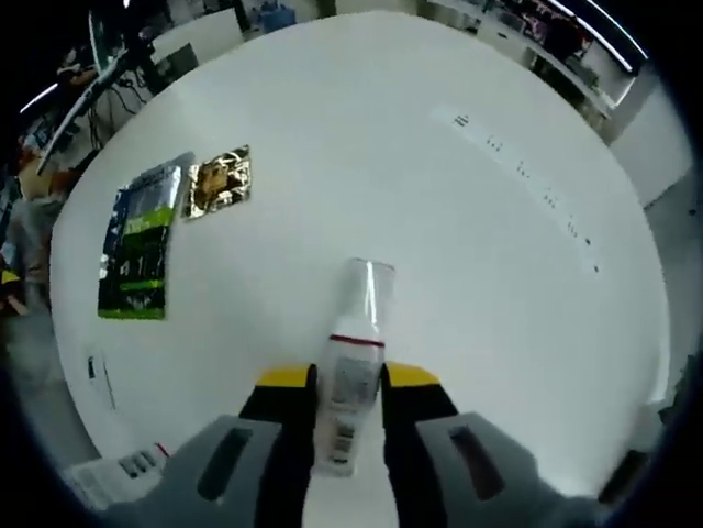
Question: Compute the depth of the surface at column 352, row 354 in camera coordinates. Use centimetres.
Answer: 10.1 centimetres

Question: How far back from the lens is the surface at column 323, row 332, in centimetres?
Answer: 12.8 centimetres

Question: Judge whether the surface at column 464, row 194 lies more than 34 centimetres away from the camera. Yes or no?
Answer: No

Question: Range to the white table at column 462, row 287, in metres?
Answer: 0.138 metres

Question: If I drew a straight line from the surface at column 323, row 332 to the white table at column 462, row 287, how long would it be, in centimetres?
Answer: 9.3 centimetres

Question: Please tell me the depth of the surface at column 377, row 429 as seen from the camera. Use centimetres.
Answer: 11.1 centimetres

